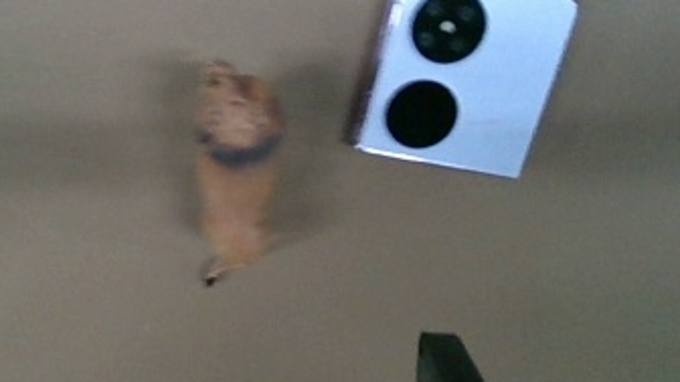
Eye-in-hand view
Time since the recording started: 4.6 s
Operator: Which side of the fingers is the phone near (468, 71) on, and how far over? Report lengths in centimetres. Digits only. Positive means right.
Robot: +10.5
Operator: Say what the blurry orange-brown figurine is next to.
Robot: It is next to a pale, flat-sided device with two black circles.
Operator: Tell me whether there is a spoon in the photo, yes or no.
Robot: No, there isn't.
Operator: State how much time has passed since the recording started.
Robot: 4.6 seconds have passed since the recording started.
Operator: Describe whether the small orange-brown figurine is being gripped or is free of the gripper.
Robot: The figurine is free of the gripper.
